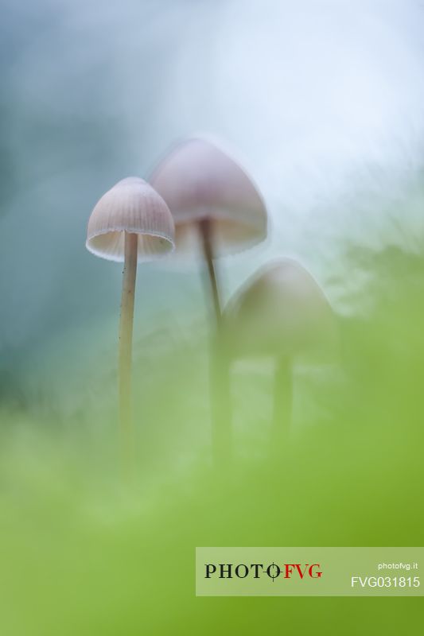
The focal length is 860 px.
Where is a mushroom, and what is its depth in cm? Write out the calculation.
Location: (212, 230)
Endpoints: (200, 137), (227, 462)
Apparent span = sqrt((227 - 200)^2 + (462 - 137)^2) = 326 px
Physical span: about 5.2 cm
Distance = focal length * physical span / apparent span = 860 * 5.2 / 326 = 13.7 cm
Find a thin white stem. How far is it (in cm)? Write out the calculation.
Location: (126, 347)
Endpoints: (125, 467), (130, 234)
Apparent span = sqrt((130 - 125)^2 + (467 - 234)^2) = 233 px
Physical span: about 3.4 cm
Distance = focal length * physical span / apparent span = 860 * 3.4 / 233 = 12.5 cm
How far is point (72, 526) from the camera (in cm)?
8.5
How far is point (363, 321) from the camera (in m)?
0.08
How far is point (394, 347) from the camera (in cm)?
8.0
